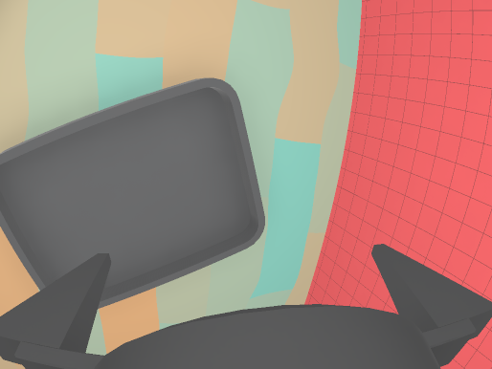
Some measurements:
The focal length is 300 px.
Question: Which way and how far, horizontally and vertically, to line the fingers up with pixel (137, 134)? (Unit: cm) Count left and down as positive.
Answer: 7.2, -0.7

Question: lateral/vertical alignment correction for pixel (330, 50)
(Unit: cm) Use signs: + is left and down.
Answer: -10.3, -7.4

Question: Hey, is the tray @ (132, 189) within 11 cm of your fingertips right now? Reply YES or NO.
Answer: NO.

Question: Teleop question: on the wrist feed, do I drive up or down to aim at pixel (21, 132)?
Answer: up

